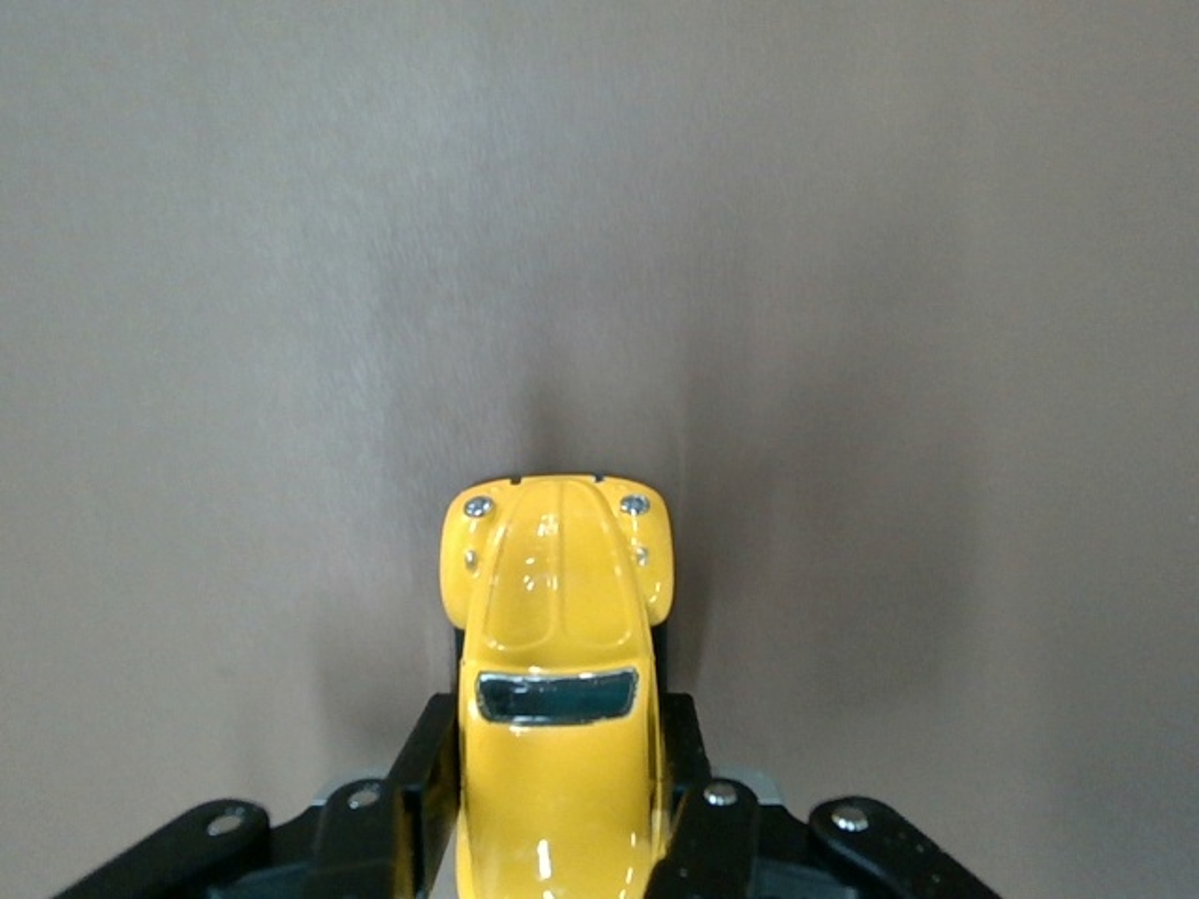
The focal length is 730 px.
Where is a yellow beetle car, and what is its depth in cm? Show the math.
Location: (555, 560)
Edges: (459, 687), (656, 687)
Apparent size = 656 - 459 = 197 px
True size ≈ 3.6 cm
Depth = focal length × true size / apparent size = 730 × 3.6 / 197 = 13.3 cm
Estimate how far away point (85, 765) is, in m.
0.160
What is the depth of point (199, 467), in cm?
15.4
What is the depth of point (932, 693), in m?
0.166
